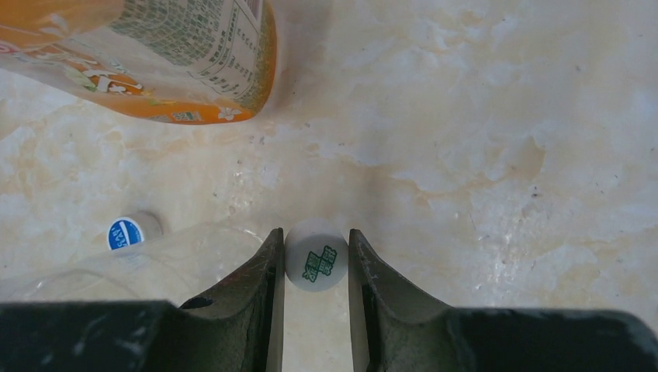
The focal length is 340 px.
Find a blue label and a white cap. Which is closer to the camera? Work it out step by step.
Blue label: pixel (124, 235), depth ≈ 20.3 cm
White cap: pixel (316, 246), depth ≈ 13.4 cm
Comparison: 13.4 < 20.3
Closer: white cap
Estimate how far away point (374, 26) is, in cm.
17.4
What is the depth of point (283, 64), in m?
0.187
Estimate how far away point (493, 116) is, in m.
0.163
